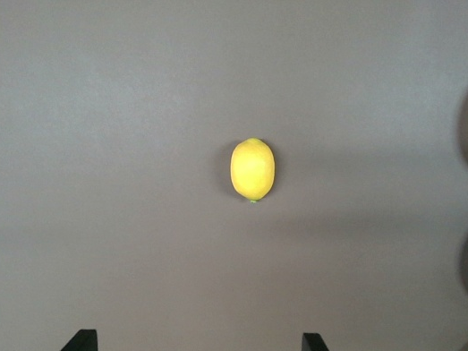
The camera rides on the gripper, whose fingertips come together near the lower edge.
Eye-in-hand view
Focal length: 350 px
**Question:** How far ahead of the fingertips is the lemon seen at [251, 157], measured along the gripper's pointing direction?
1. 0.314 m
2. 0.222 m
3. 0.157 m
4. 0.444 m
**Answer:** 1

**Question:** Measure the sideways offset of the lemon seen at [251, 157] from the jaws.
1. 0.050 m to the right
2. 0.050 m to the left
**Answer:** 1

